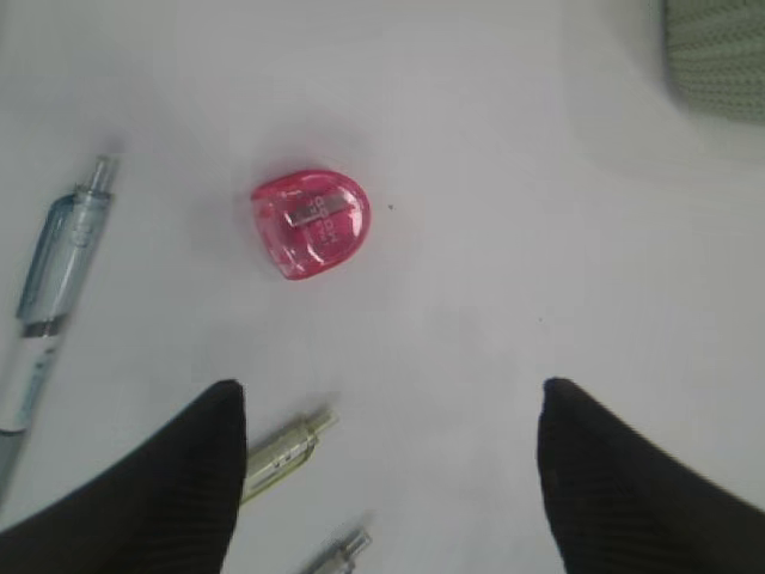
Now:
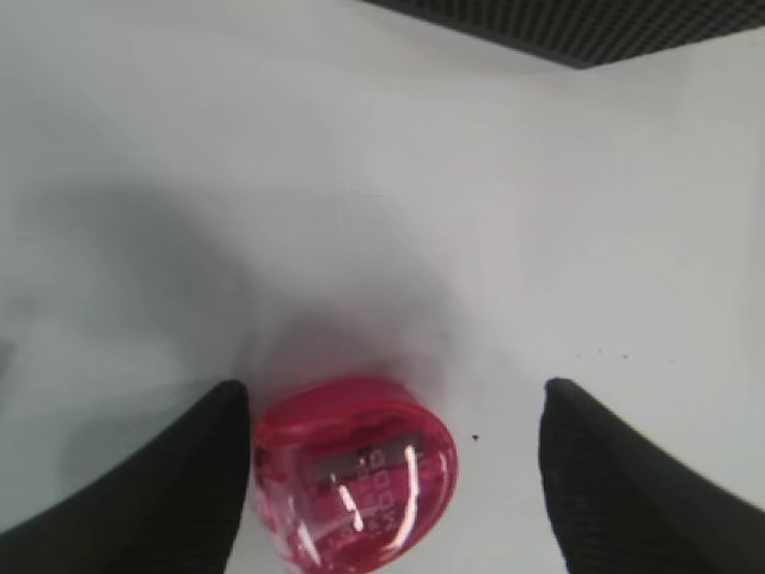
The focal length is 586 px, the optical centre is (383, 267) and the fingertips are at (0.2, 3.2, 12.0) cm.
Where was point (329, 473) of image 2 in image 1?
[295, 212]
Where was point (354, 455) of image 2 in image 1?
[307, 202]
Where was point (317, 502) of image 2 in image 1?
[290, 230]
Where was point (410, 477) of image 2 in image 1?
[341, 215]
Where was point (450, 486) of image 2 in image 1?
[366, 221]
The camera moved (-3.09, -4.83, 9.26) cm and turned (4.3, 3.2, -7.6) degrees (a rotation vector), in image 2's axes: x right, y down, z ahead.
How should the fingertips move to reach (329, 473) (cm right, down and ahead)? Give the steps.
In image 1: (295, 212)
Lens distortion: small
Corrected for the turn = (295, 212) rotated by (-4.3, -3.2, 7.6) degrees = (267, 242)
Disparity in y = 242 - 473 = -231 px
Pixels from centre = 242 - 267 = -25 px
Depth = (focal length * move down - pixels from centre * move ahead) / disparity = (586 * (-4.83) - (-25) * 9.26) / (-231) = (-2830.38 - (-231.5)) / (-231) = -2598.88 / (-231) = 11.3 cm
Right of the camera = (x - centre x) * depth / focal length = (329 - 383) * 11.3 / 586 = -1.0 cm
Down from the camera = (y - centre y) * depth / focal length = (473 - 267) * 11.3 / 586 = 4.0 cm
From the fingertips = (right, down, depth) - fingertips = (-1.0, 4.0, 11.3) - (0.2, 3.2, 12.0) = (-1.2, 0.8, -0.7) cm
If I closed now, would that point be between the fingertips? yes
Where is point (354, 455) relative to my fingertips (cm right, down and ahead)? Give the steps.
In image 1: (307, 202)
Lens distortion: small
Corrected for the turn = (307, 202) rotated by (-4.3, -3.2, 7.6) degrees = (281, 234)
Disparity in y = 234 - 455 = -221 px
Pixels from centre = 234 - 267 = -33 px
Depth = (focal length * move down - pixels from centre * move ahead) / disparity = (586 * (-4.83) - (-33) * 9.26) / (-221) = (-2830.38 - (-305.58)) / (-221) = -2524.8 / (-221) = 11.4 cm
Right of the camera = (x - centre x) * depth / focal length = (354 - 383) * 11.4 / 586 = -0.6 cm
Down from the camera = (y - centre y) * depth / focal length = (455 - 267) * 11.4 / 586 = 3.7 cm
From the fingertips = (right, down, depth) - fingertips = (-0.6, 3.7, 11.4) - (0.2, 3.2, 12.0) = (-0.8, 0.5, -0.6) cm
If I closed now, would that point be between the fingertips? yes
